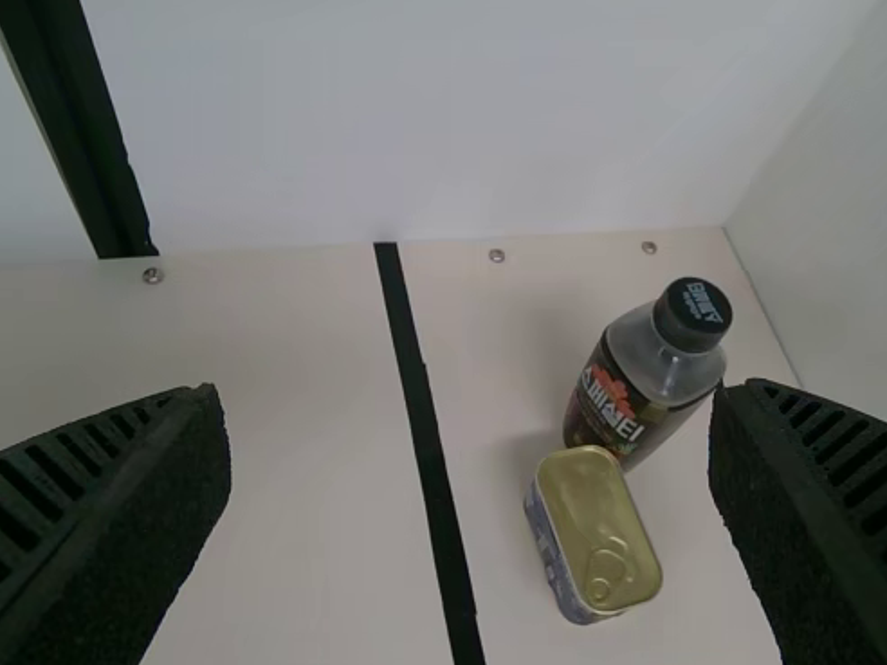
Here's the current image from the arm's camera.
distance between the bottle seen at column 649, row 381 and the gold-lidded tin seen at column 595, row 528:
97 mm.
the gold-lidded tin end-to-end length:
101 mm.
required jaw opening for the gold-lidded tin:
64 mm.
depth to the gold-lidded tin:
422 mm.
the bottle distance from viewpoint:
395 mm.
